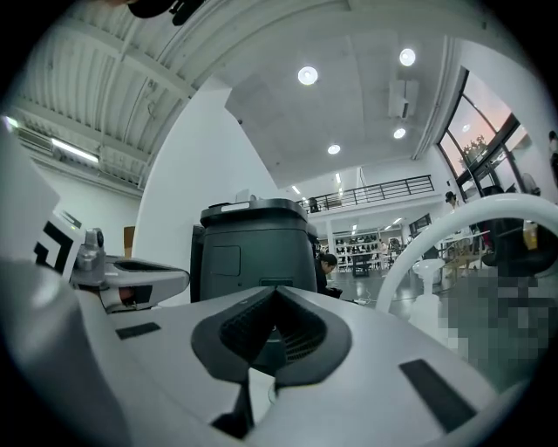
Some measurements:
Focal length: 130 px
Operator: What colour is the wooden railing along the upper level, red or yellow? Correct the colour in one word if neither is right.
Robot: Black
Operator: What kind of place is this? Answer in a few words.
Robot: A large indoor workspace
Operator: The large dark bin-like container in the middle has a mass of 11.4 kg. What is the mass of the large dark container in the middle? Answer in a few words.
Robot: 11.4 kg
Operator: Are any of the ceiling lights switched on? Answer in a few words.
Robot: Yes, several are lit
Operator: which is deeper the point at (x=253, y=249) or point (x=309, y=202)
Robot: point (x=309, y=202)
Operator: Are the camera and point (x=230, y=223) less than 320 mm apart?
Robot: no
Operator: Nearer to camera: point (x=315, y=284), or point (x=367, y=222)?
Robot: point (x=315, y=284)
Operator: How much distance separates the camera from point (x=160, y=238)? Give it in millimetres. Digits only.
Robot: 421
